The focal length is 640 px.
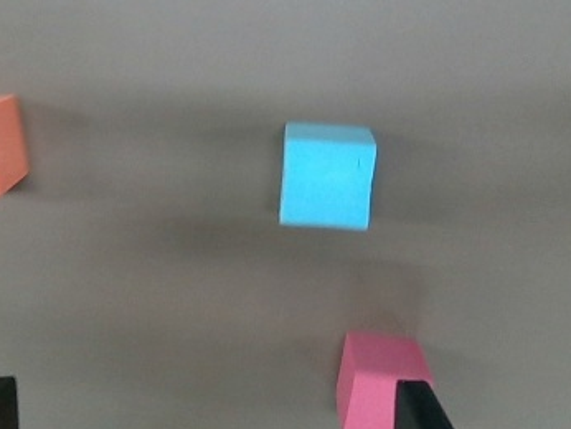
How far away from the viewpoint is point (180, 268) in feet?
1.689

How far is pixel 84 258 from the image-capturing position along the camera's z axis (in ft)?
1.675

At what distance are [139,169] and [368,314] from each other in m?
0.218

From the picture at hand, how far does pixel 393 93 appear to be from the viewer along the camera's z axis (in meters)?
0.468

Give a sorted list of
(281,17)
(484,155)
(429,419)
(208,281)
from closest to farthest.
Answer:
(429,419)
(281,17)
(484,155)
(208,281)

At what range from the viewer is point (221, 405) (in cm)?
56.1

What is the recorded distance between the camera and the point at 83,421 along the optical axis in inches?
22.24

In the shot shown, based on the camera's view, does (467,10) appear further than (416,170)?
No

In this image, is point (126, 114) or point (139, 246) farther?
point (139, 246)

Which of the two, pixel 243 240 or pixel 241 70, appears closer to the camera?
pixel 241 70

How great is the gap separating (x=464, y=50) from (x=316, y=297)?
0.223 m

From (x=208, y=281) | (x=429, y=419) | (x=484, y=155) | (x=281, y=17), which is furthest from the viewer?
(x=208, y=281)

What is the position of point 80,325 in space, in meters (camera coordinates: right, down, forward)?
(-0.171, 0.092, 0.532)

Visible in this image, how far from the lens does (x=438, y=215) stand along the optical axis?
0.503 metres

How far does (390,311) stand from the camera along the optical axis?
53.1 cm

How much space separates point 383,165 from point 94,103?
0.222 m

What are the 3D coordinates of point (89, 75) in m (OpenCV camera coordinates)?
(-0.145, -0.103, 0.458)

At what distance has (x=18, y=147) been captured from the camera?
1.526 feet

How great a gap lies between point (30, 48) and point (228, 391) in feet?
1.056

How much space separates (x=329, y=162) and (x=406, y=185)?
0.315 ft

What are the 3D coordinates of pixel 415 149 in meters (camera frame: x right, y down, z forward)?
(0.096, -0.050, 0.484)

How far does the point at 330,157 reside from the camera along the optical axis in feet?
1.384

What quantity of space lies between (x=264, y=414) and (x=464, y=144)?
282 mm
